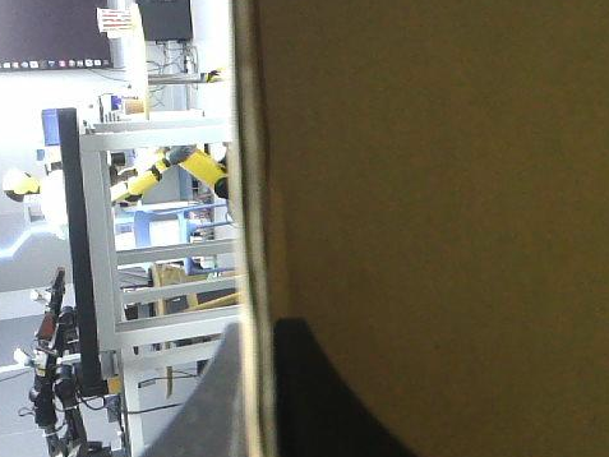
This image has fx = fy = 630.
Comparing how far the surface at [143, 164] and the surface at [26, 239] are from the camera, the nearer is the surface at [143, 164].
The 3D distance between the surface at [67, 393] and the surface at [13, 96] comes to 3.99 meters.
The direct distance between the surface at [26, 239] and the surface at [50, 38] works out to 1.76 meters.
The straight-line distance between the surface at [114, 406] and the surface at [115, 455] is 0.18 meters.
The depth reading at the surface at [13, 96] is 5.12 meters.
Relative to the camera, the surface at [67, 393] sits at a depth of 1.90 meters.
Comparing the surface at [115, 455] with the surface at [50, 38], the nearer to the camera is the surface at [115, 455].
